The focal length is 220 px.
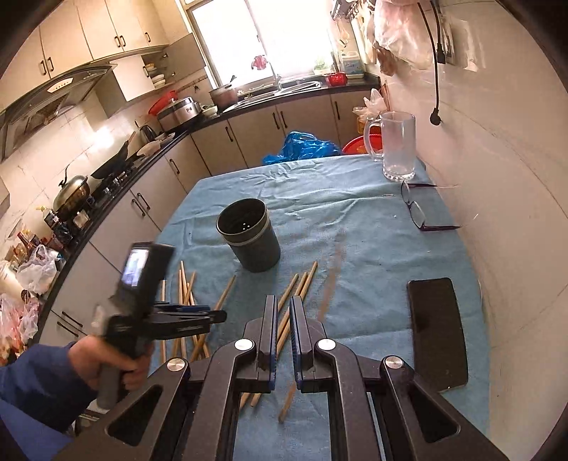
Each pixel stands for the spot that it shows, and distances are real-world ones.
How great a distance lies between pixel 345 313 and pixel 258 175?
467 millimetres

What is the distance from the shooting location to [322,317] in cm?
28.5

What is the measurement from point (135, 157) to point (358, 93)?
1.669 meters

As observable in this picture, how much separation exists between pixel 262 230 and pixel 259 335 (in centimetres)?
22.9

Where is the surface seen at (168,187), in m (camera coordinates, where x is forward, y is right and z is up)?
(1.277, -0.739, 0.381)

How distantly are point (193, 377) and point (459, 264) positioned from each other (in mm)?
375

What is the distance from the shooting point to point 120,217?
36.30 inches

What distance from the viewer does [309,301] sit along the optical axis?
0.307 metres

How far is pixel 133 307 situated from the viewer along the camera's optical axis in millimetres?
171

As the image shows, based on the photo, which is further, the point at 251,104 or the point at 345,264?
the point at 251,104

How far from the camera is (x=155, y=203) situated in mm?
1176

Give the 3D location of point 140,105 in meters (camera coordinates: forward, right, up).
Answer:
(1.413, -1.301, 1.303)

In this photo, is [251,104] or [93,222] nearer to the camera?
[93,222]

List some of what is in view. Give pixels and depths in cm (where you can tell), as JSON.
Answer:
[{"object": "black phone", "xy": [438, 330], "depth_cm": 20.9}, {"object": "glass mug", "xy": [396, 145]}]

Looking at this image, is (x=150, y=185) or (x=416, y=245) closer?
(x=416, y=245)

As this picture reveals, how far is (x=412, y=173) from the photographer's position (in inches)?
16.38

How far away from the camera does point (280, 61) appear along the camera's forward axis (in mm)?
1387

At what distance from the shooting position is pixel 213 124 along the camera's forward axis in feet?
4.529
